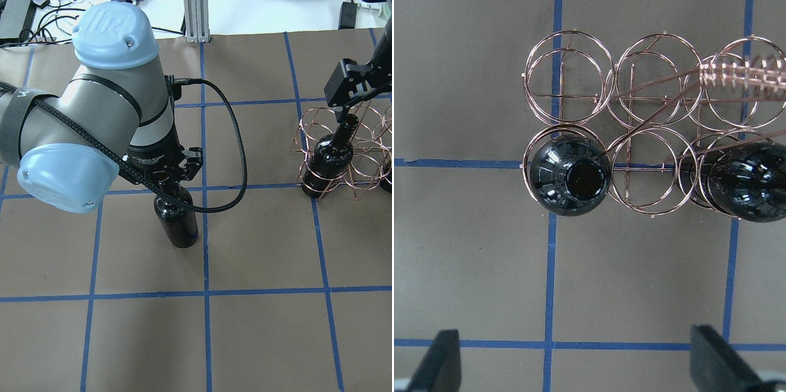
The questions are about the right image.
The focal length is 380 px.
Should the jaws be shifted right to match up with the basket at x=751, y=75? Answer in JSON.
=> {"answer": true}
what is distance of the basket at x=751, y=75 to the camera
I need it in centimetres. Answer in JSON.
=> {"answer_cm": 16.0}
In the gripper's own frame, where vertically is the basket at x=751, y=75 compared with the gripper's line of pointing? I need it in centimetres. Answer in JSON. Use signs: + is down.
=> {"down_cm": -11.0}
